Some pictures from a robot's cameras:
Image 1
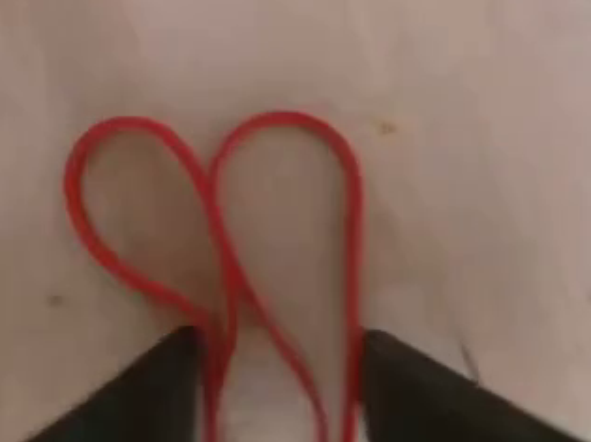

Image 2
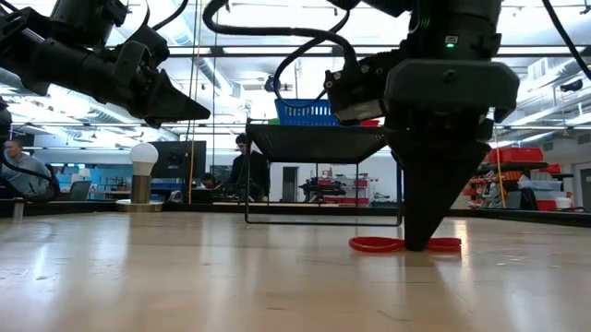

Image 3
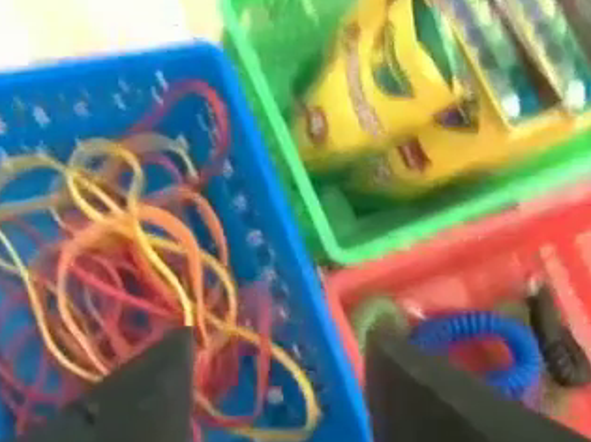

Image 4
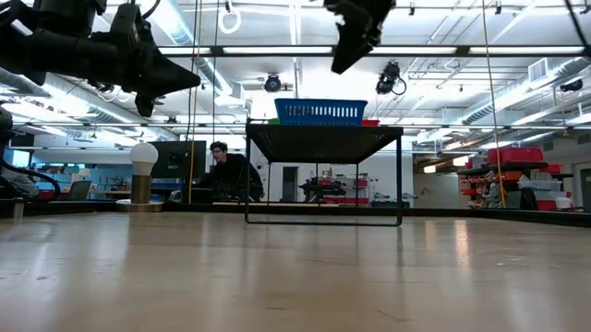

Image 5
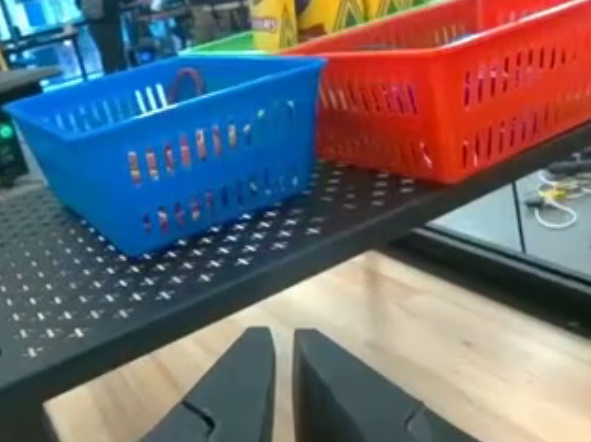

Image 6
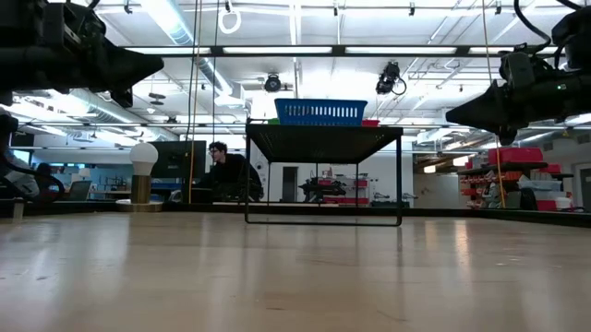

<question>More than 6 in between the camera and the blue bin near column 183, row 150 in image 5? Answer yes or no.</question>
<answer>Yes</answer>
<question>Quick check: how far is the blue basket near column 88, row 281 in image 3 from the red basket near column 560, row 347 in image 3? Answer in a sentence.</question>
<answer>The direct distance between the blue basket near column 88, row 281 in image 3 and the red basket near column 560, row 347 in image 3 works out to 7.7 in.</answer>
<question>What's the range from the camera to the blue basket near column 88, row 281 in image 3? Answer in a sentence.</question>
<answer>The blue basket near column 88, row 281 in image 3 sits 7.9 in from the camera.</answer>
